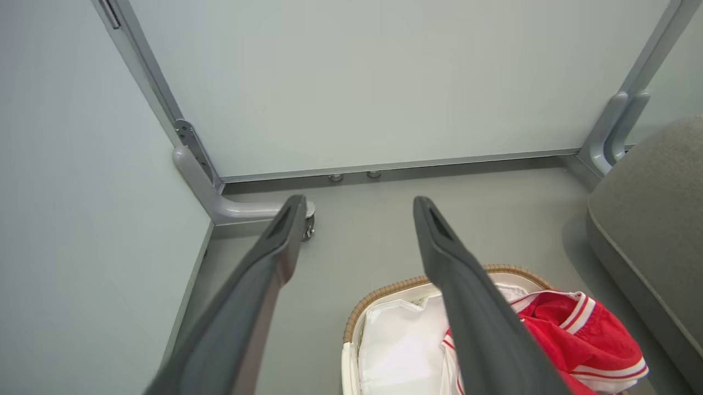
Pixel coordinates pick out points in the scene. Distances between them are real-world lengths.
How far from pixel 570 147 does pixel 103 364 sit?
0.977m

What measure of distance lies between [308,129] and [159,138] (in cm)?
26.9

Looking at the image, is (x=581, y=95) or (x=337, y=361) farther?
(x=581, y=95)

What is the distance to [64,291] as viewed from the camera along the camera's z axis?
0.798ft

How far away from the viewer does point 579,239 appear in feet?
1.890

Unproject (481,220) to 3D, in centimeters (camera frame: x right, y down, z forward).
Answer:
(30.1, 5.2, 62.3)

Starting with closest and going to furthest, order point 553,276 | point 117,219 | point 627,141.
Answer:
1. point 117,219
2. point 553,276
3. point 627,141

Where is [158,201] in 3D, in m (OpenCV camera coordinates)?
(-0.283, 0.006, 0.389)

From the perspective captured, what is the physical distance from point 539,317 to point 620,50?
0.564 meters

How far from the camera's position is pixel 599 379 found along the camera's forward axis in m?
0.278

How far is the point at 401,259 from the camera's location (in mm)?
564

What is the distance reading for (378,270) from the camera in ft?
1.801

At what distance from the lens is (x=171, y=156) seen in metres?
0.425

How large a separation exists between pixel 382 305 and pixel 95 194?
367 mm

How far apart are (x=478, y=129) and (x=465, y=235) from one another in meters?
0.244

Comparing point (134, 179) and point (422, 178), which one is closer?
point (134, 179)

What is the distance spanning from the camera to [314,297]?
20.36 inches

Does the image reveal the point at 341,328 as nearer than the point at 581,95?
Yes

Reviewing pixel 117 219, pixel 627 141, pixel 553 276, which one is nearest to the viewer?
pixel 117 219

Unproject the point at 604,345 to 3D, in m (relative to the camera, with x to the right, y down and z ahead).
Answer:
(0.271, 0.160, 0.276)

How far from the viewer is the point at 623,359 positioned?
263mm

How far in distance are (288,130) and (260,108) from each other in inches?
2.80

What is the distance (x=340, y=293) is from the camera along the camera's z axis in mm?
521
